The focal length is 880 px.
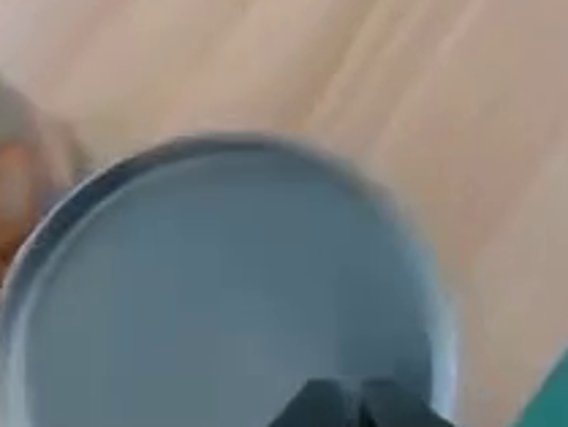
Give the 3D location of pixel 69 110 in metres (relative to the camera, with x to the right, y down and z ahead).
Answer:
(-0.060, -0.028, 0.245)

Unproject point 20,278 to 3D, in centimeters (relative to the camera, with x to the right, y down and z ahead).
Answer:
(-3.9, 1.0, 13.0)

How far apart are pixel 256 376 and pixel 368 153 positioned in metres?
0.116

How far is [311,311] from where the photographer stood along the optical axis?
0.407ft

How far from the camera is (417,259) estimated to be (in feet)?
0.400

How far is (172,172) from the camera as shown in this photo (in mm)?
131

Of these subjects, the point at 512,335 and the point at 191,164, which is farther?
the point at 512,335

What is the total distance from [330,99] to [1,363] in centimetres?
13.1

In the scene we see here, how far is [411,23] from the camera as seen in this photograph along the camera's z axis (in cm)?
23.8

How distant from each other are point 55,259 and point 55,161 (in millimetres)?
85

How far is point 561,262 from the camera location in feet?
0.710

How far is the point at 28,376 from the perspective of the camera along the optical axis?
128mm

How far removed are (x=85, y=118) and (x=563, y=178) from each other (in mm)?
128

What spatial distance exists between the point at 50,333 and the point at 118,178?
0.025 metres

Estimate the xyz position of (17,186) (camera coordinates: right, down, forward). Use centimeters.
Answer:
(-5.8, -0.6, 19.1)

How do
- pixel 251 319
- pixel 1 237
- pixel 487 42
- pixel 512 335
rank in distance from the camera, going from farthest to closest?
pixel 487 42
pixel 512 335
pixel 1 237
pixel 251 319

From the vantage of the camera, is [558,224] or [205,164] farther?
[558,224]

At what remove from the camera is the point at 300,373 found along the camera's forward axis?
0.123 meters

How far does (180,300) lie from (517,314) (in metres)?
0.114

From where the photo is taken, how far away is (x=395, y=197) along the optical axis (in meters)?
0.227

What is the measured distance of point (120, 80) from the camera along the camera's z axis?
0.246 metres

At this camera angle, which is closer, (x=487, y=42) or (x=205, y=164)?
(x=205, y=164)

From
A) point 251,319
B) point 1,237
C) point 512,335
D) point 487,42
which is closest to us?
point 251,319
